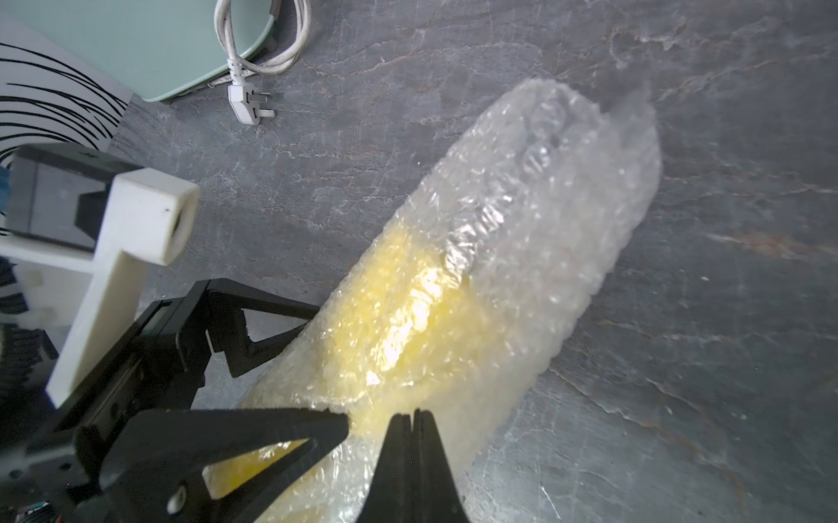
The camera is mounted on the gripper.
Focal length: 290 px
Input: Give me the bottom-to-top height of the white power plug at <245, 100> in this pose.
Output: Its top is 1.3 in up.
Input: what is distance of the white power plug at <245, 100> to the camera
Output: Depth: 11.3 in.
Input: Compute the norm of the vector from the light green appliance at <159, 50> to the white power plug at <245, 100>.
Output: About 4.7 in.
